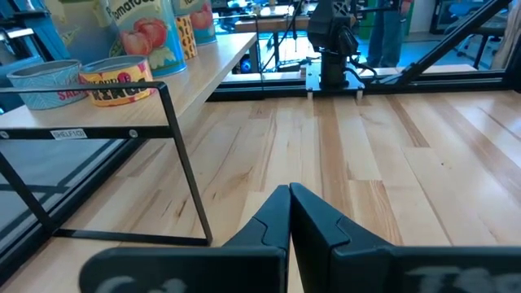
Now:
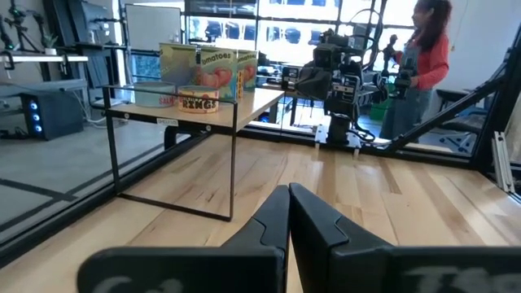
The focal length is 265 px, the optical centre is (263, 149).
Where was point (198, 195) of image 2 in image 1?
[164, 209]
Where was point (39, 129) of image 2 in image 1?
hidden
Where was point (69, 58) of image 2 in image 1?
[10, 34]
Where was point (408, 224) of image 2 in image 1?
[449, 195]
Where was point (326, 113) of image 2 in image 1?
[316, 49]
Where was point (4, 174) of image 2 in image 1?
out of view
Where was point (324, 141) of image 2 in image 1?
[317, 87]
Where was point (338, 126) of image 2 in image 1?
[332, 65]
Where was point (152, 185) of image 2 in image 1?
[102, 206]
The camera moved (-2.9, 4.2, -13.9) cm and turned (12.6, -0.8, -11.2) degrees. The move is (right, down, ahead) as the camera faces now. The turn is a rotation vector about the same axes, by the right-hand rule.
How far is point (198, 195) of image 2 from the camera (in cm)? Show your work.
In image 1: (164, 209)
Lens distortion: small
With the camera's turn undone = (164, 209) rotated by (-12.6, 0.8, 11.2) degrees = (145, 251)
Disparity in y = 251 - 195 = 56 px
Pixels from centre = 251 - 149 = 102 px
Depth = (focal length * move down - pixels from centre * move ahead) / disparity = (265 * 4.2 - 102 * (-13.9)) / 56 = (1113 - (-1417.8)) / 56 = 2530.8 / 56 = 45.2 cm
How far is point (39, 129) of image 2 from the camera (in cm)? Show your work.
In image 1: hidden, so can't triangulate
Depth by eye: about 277.1 cm
